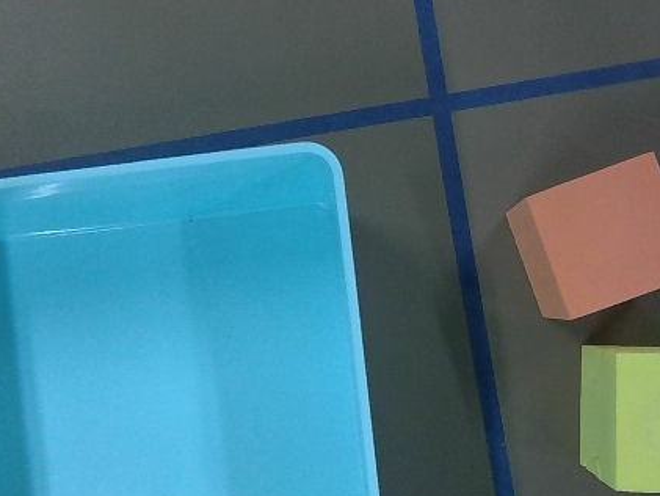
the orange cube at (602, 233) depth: 33.1 centimeters
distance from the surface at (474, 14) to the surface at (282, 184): 14.7 centimeters
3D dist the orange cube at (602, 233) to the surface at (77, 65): 29.0 centimeters
